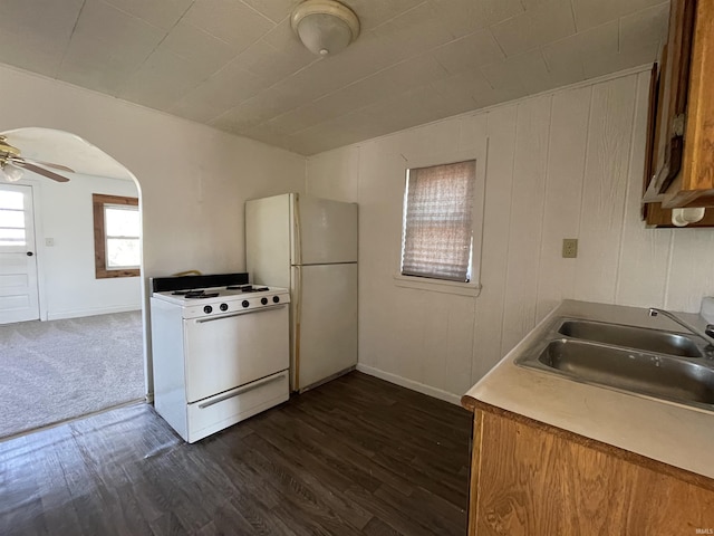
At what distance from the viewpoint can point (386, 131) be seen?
2.75 metres

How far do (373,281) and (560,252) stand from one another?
5.08 feet

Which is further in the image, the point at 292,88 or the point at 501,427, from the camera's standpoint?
the point at 292,88

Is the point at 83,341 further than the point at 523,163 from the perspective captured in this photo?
Yes

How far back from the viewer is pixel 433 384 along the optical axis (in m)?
2.65

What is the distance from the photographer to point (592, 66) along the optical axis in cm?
174

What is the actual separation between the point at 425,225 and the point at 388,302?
783 millimetres

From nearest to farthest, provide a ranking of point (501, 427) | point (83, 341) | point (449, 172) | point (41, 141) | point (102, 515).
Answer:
point (501, 427)
point (102, 515)
point (449, 172)
point (41, 141)
point (83, 341)

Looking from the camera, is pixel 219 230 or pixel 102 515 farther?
pixel 219 230

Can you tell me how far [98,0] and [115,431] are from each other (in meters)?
2.43

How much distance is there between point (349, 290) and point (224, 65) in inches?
78.7

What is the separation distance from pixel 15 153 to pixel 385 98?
3157mm

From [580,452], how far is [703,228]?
65.4 inches

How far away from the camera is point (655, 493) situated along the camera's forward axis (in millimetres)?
599

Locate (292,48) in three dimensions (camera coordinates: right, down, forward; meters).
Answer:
(-0.33, -1.14, 1.63)

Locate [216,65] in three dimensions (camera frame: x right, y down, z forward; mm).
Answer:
(-804, -1163, 1797)

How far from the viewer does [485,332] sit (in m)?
2.34

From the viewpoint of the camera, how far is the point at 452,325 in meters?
2.50

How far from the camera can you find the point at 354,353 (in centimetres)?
317

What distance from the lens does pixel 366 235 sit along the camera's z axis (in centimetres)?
305

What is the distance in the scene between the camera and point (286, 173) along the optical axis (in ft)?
11.0

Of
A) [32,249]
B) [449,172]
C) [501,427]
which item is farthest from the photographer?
[32,249]

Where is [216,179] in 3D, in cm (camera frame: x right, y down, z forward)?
(-125, -79, 280)
